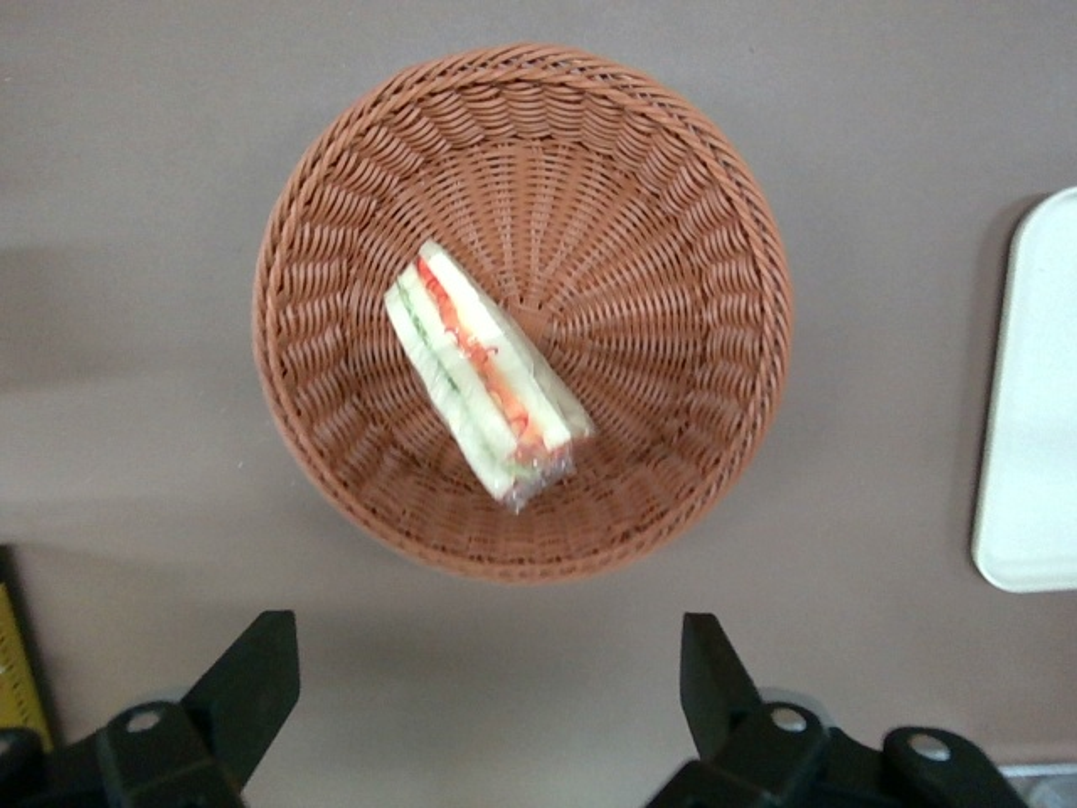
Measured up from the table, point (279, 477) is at 0 cm.
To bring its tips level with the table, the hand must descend 26 cm.
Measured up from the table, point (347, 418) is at 3 cm.
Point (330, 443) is 4 cm above the table.
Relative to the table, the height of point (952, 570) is 0 cm.
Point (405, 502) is 4 cm above the table.
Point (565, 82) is 6 cm above the table.
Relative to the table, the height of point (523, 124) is 2 cm.
